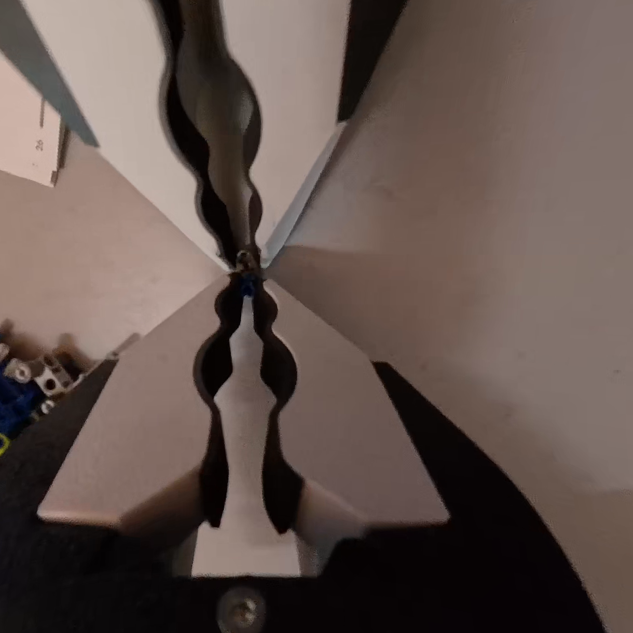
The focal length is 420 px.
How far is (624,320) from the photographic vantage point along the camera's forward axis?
18.1 centimetres

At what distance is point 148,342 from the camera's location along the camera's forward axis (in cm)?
9.5

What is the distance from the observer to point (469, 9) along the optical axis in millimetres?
149

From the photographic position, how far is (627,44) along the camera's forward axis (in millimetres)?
158

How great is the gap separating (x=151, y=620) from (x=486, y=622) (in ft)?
0.136

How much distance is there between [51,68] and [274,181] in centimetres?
5.8

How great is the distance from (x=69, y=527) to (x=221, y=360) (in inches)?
2.00

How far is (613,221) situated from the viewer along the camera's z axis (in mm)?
172

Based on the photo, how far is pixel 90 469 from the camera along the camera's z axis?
0.212ft

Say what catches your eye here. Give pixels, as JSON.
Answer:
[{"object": "small blue pin", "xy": [247, 286]}]

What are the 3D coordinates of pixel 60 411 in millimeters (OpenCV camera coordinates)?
(-51, 19, 74)

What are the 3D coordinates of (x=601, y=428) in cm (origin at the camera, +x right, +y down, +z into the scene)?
(10.9, 4.5, 19.1)

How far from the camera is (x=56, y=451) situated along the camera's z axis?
0.218ft

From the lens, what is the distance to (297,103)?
9.8 centimetres
